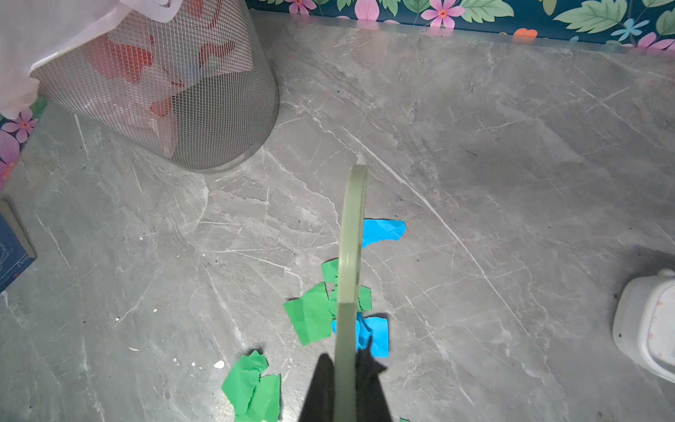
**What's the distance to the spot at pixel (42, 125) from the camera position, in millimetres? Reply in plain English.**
Looking through the camera, the spot at pixel (42, 125) is about 494 mm away.

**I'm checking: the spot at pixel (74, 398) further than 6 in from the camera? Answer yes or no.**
yes

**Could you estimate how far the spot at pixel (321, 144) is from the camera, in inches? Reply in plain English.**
The z-distance from the camera to the spot at pixel (321, 144) is 16.0 in.

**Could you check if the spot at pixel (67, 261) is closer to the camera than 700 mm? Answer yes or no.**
yes

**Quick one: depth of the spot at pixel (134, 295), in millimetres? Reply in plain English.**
From the lens, the spot at pixel (134, 295) is about 386 mm away.

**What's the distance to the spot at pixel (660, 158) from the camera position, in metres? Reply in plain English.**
Measured from the camera, the spot at pixel (660, 158) is 0.338 m away.

